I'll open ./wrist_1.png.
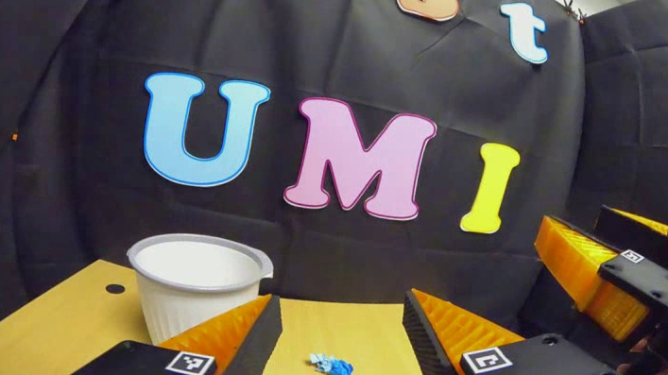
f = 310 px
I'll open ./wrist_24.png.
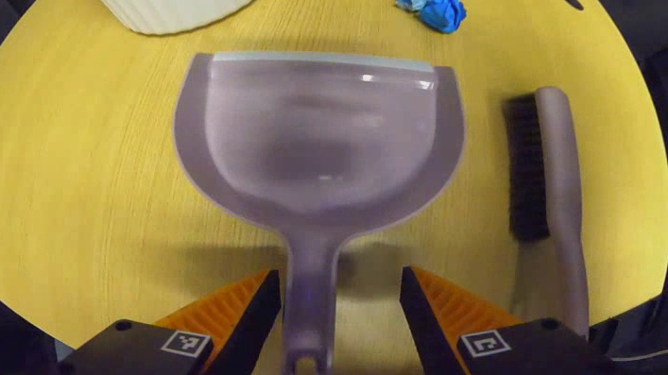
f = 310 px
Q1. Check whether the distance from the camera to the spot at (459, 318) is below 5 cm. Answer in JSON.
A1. {"result": false}

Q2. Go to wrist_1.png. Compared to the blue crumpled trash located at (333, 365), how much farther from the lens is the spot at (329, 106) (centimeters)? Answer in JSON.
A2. {"result_cm": 22.1}

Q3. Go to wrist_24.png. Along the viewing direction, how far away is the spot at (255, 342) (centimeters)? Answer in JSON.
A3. {"result_cm": 10.6}

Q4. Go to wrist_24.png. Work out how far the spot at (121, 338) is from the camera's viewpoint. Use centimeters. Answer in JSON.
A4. {"result_cm": 6.6}

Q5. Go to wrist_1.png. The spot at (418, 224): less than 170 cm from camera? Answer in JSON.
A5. {"result": true}

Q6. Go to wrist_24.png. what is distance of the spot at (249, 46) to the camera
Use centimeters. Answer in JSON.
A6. {"result_cm": 20.0}

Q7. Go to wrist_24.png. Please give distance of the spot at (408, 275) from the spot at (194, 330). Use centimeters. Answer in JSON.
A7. {"result_cm": 9.5}

